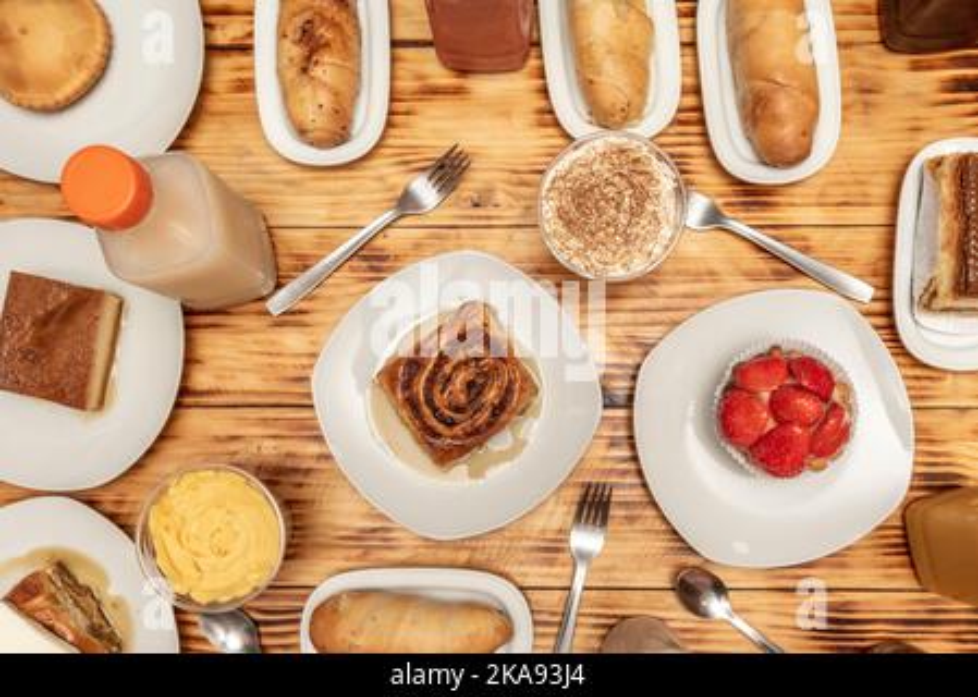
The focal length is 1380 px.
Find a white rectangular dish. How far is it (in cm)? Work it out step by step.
Location: (436, 591)
Opposite edges: (316, 589), (528, 604)
Apparent size = √((528 − 316)² + (604 − 589)²) = 213 px
Real size ≈ 14.6 cm
Depth = focal length × real size ÷ apparent size = 1380 × 14.6 ÷ 213 = 94.6 cm
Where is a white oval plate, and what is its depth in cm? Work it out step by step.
Location: (380, 343)
Opposite edges: (321, 356), (593, 436)
Apparent size = √((593 − 321)² + (436 − 356)²) = 284 px
Real size ≈ 19.7 cm
Depth = focal length × real size ÷ apparent size = 1380 × 19.7 ÷ 284 = 95.7 cm
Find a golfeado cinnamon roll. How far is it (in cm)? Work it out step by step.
Location: (458, 384)
Opposite edges: (421, 447), (497, 325)
Apparent size = √((497 − 421)² + (447 − 325)²) = 144 px
Real size ≈ 9.8 cm
Depth = focal length × real size ÷ apparent size = 1380 × 9.8 ÷ 144 = 93.9 cm
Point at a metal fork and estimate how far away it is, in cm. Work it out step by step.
Location: (404, 205)
Opposite edges: (269, 310), (467, 155)
Apparent size = √((467 − 269)² + (310 − 155)²) = 251 px
Real size ≈ 17.8 cm
Depth = focal length × real size ÷ apparent size = 1380 × 17.8 ÷ 251 = 97.9 cm
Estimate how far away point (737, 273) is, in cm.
97.2
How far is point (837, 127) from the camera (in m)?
0.96
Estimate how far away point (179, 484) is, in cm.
92.5
